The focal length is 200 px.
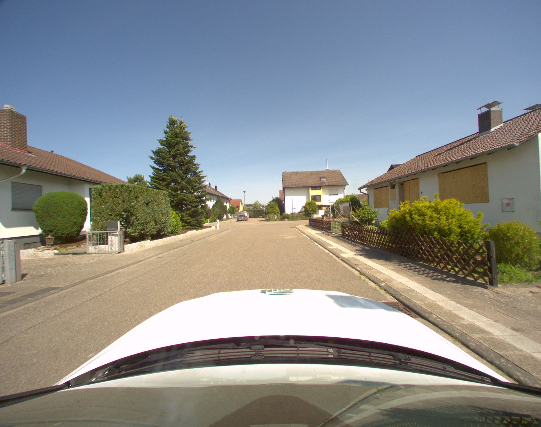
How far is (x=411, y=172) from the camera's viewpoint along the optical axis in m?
11.5

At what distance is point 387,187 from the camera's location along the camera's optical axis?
1525 centimetres

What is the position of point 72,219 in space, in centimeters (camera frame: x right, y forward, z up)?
(-940, 943, -33)

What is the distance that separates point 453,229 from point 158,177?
19.4 meters

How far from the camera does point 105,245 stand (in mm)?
8594

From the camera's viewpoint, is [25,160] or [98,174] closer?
[25,160]

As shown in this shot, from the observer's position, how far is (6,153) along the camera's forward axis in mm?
8288

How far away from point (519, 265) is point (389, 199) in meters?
11.6

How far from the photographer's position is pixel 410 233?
18.6 feet

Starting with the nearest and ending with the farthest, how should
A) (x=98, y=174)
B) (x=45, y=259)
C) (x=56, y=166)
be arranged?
(x=45, y=259), (x=56, y=166), (x=98, y=174)

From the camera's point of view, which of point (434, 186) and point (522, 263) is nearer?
point (522, 263)

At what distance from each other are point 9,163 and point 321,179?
135 ft

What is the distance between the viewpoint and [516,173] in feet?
23.5

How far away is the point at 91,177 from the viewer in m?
12.0

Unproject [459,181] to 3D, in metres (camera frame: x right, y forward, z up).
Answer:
(8.56, 9.38, 1.39)

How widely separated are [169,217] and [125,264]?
599cm

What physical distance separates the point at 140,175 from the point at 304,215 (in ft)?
81.1

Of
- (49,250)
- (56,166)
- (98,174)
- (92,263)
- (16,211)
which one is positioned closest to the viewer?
(92,263)

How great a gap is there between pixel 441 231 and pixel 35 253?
14.4 meters

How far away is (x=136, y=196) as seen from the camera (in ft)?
31.3

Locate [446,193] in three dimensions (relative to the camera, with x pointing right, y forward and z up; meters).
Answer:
(8.60, 10.12, 0.92)

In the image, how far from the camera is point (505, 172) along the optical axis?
7.52 metres

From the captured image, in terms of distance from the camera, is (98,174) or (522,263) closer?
(522,263)
